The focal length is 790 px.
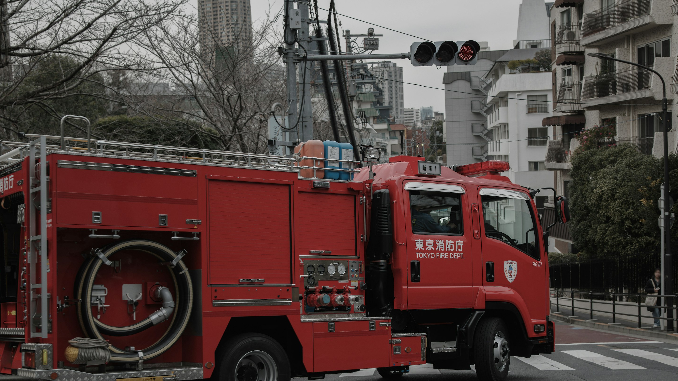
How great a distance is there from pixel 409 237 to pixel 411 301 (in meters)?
0.84

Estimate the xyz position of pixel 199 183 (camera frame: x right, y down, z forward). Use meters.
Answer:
(-1.52, -0.07, 8.66)

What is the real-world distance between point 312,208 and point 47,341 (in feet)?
11.6

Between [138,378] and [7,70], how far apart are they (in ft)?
43.3

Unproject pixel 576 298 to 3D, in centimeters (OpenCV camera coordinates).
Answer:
(927, 423, 3068)

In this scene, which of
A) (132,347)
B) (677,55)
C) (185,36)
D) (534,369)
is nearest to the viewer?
(132,347)

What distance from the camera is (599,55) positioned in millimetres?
25608

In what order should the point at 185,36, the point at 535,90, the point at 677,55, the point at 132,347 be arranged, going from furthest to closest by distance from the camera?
the point at 535,90 > the point at 677,55 > the point at 185,36 > the point at 132,347

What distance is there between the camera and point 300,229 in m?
9.58

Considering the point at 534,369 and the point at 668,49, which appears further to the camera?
the point at 668,49

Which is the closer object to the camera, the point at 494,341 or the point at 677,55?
the point at 494,341

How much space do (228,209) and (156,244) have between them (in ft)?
3.22

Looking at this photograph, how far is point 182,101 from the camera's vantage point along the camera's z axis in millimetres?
23173

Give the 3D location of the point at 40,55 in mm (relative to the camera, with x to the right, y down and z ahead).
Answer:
(-5509, -2484, 14843)

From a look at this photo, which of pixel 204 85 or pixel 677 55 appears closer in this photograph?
pixel 204 85

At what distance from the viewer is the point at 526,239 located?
12.2 meters

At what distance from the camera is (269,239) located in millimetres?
9195

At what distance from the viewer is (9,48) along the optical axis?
555 inches

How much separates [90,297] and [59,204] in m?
0.97

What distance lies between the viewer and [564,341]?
19454mm

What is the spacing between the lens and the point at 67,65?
18670 millimetres

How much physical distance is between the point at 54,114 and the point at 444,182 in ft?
28.8

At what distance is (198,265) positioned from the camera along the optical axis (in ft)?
28.1
